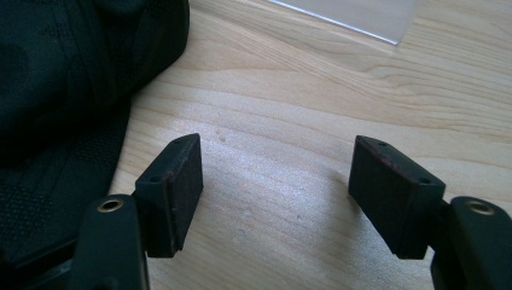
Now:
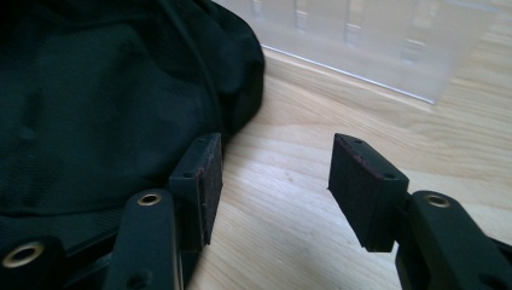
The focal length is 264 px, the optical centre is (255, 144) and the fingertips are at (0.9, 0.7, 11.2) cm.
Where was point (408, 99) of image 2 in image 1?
[368, 40]
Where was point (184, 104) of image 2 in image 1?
[35, 18]
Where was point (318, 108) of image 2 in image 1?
[260, 49]
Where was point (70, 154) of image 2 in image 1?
out of view
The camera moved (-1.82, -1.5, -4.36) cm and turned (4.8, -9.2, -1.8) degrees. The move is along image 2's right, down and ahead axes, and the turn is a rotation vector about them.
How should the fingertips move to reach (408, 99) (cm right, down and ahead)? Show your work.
Match in image 1: (368, 40)
Lens distortion: small
Corrected for the turn = (368, 40) rotated by (-4.8, 9.2, 1.8) degrees = (421, 61)
Parallax in y = 61 - 99 = -38 px
Pixels from centre = 61 - 144 = -83 px
Depth = (focal length * move down - pixels from centre * move ahead) / parallax = (264 * (-1.5) - (-83) * (-4.36)) / (-38) = (-396 - 361.88) / (-38) = -757.88 / (-38) = 19.9 cm
Right of the camera: about 11.7 cm
Down from the camera: about -3.4 cm
Offset = (right, down, depth) - fingertips = (11.7, -3.4, 19.9) - (0.9, 0.7, 11.2) = (10.8, -4.1, 8.7) cm
Between the fingers? no
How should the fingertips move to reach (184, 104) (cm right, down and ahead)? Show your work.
Match in image 1: (35, 18)
Lens distortion: small
Corrected for the turn = (35, 18) rotated by (-4.8, 9.2, 1.8) degrees = (108, 50)
Parallax in x = 108 - 184 = -76 px
Pixels from centre = 108 - 255 = -147 px
Depth = (focal length * move right - pixels from centre * move ahead) / parallax = (264 * (-1.82) - (-147) * (-4.36)) / (-76) = (-480.48 - 640.92) / (-76) = -1121.4 / (-76) = 14.8 cm
Right of the camera = (x - centre x) * depth / focal length = (184 - 255) * 14.8 / 264 = -4.0 cm
Down from the camera = (y - centre y) * depth / focal length = (104 - 144) * 14.8 / 264 = -2.2 cm
Offset = (right, down, depth) - fingertips = (-4.0, -2.2, 14.8) - (0.9, 0.7, 11.2) = (-4.9, -2.9, 3.6) cm
Between the fingers? no
